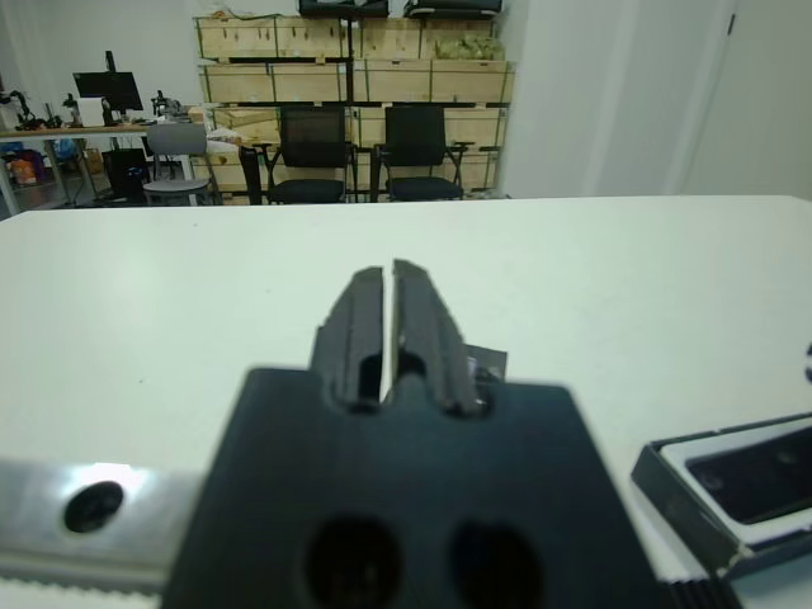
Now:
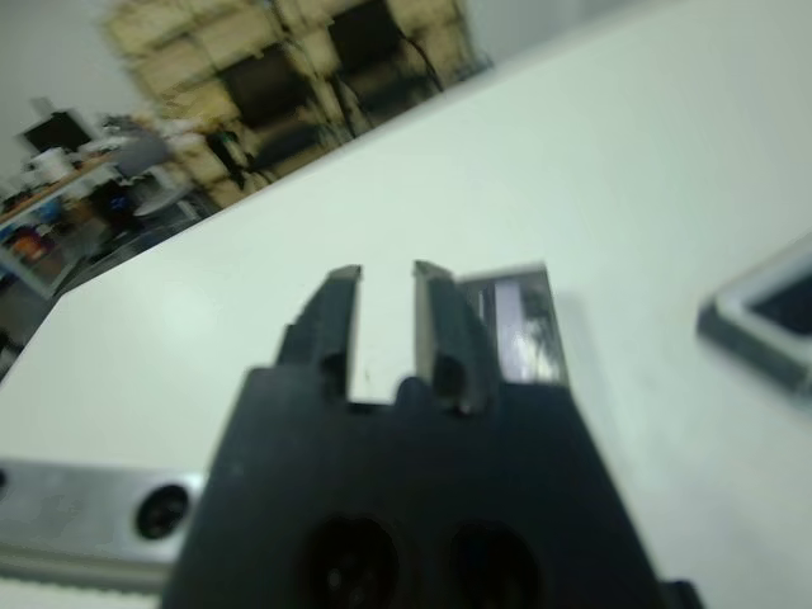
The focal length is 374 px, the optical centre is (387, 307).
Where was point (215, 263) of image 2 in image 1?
[193, 246]
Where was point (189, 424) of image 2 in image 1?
[82, 383]
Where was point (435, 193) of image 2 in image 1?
[429, 264]
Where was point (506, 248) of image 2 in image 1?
[479, 331]
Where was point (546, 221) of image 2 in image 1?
[522, 322]
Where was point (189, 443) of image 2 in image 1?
[71, 402]
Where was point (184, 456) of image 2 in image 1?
[58, 413]
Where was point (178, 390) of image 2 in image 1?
[89, 345]
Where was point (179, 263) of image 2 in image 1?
[158, 233]
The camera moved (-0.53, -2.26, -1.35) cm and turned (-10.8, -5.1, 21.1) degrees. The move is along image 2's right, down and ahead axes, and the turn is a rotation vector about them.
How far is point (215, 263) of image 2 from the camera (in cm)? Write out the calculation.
Match in image 1: (193, 246)
Lens distortion: small
Without the rotation = (193, 246) rotated by (10.8, 5.1, -21.1) degrees = (206, 245)
Parallax in y = 245 - 263 = -18 px
Pixels from centre = 245 - 307 = -62 px
Depth = (focal length * move down - pixels from centre * move ahead) / parallax = (374 * (-2.26) - (-62) * (-1.35)) / (-18) = (-845.24 - 83.7) / (-18) = -928.94 / (-18) = 51.6 cm
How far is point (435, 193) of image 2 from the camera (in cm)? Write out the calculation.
Match in image 1: (429, 264)
Lens distortion: small
Without the rotation = (429, 264) rotated by (10.8, 5.1, -21.1) degrees = (432, 171)
Parallax in y = 171 - 193 = -22 px
Pixels from centre = 171 - 307 = -136 px
Depth = (focal length * move down - pixels from centre * move ahead) / parallax = (374 * (-2.26) - (-136) * (-1.35)) / (-22) = (-845.24 - 183.6) / (-22) = -1028.84 / (-22) = 46.8 cm
